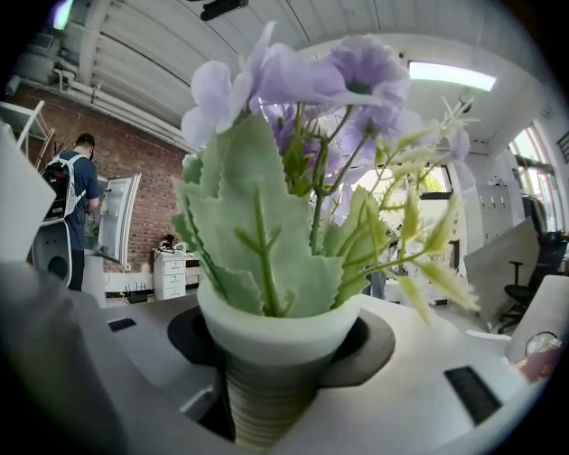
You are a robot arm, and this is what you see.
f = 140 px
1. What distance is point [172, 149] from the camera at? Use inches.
68.1 inches
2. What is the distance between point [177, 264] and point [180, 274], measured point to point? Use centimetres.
15.0 centimetres
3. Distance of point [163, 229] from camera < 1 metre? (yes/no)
no
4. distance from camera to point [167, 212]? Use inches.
71.4 inches
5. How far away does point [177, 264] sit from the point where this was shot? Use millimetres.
1498 millimetres
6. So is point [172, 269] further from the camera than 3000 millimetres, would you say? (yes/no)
no
